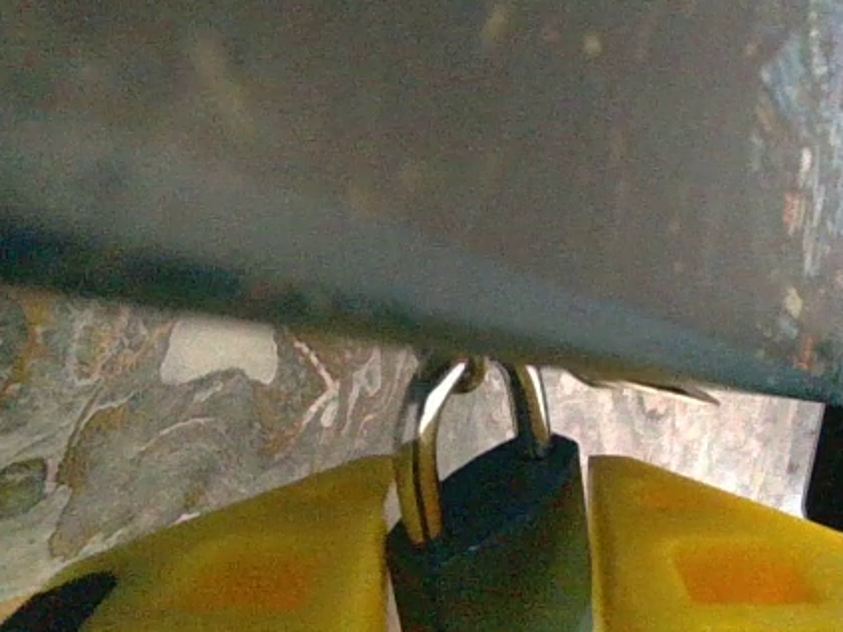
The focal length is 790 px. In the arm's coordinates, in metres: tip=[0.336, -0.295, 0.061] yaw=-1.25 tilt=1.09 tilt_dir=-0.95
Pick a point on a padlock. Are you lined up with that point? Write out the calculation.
Padlock: at (487, 543)
Spot straight below the gripper: (497, 498)
Gap right in the image ≈ -0.013 m
Gap up in the image ≈ 0.003 m
Image right, in the arm's axes = (cos(yaw), sin(yaw)) = (cos(-1.25), sin(-1.25)) = (0.315, -0.949)
Image up, in the arm's axes = (-sin(yaw), cos(yaw)) = (0.949, 0.315)
Move = gap right * image right + gap up * image up = -0.013 * (0.315, -0.949) + 0.003 * (0.949, 0.315) = (-0.001, 0.013) m
New position = tip + move = (0.336, -0.295) + (-0.001, 0.013) = (0.335, -0.282) m
Distance to move = sqrt((-0.001)^2 + 0.013^2) = 0.013 m
Lined up (within 0.02 m)? 0.013 < 0.02, so yes
